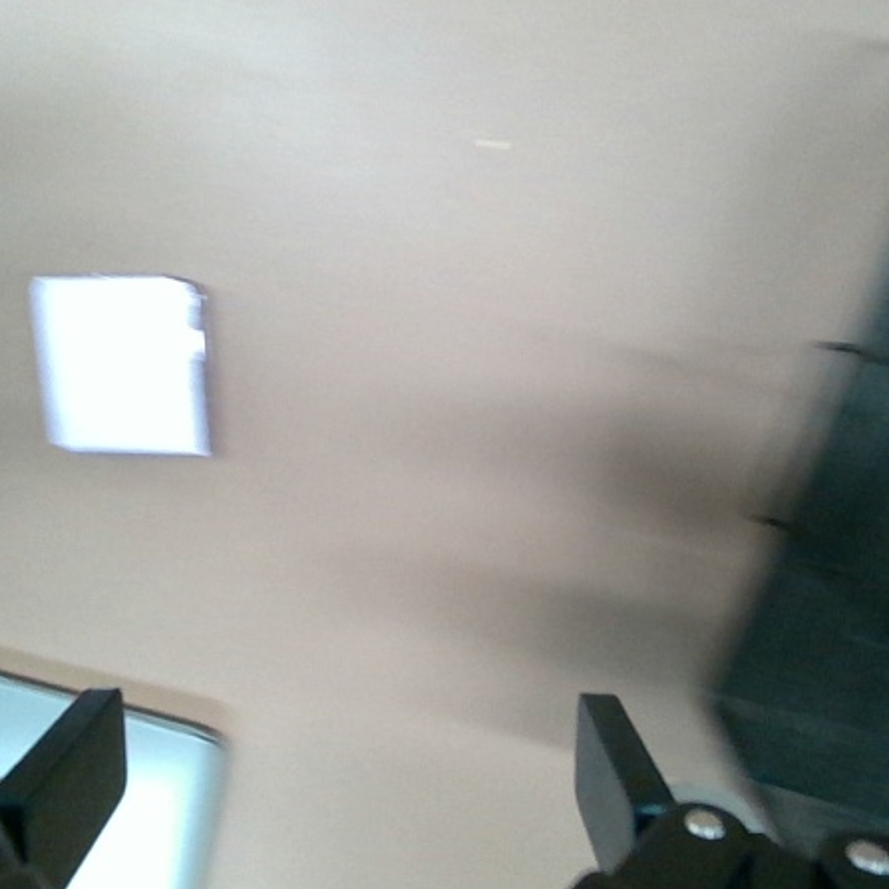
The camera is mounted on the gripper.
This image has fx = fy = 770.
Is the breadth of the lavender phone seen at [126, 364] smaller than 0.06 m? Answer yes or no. no
